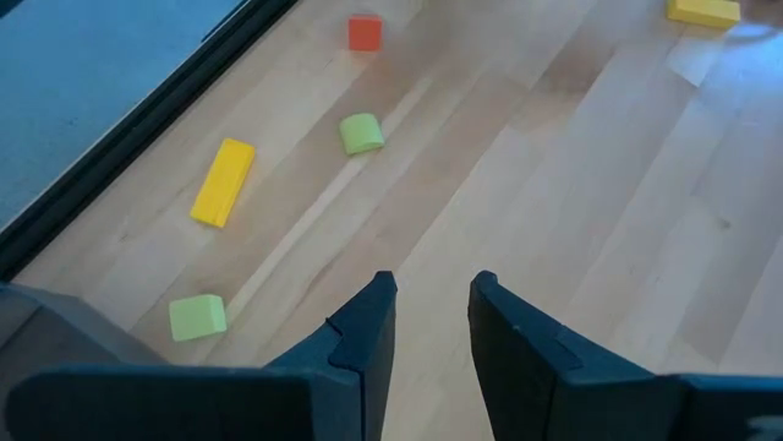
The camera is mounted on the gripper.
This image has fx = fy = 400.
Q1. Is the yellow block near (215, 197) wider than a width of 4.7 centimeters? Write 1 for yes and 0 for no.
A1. 0

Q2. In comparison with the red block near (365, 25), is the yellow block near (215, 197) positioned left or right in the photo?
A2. left

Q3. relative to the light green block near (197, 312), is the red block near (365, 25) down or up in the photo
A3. up

